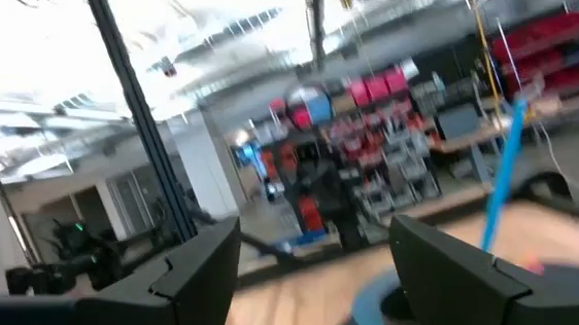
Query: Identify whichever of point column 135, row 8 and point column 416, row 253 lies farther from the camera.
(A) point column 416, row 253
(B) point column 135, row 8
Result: B
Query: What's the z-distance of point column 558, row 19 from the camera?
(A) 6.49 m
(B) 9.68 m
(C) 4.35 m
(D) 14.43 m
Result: C
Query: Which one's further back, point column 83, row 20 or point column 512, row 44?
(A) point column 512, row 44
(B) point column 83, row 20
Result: A
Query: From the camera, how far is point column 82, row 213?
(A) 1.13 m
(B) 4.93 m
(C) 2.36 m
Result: B
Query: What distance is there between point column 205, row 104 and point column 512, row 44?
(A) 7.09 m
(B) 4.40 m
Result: B
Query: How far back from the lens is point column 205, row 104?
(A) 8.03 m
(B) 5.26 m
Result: B
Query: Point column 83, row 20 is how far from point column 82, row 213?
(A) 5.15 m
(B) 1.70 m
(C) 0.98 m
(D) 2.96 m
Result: D
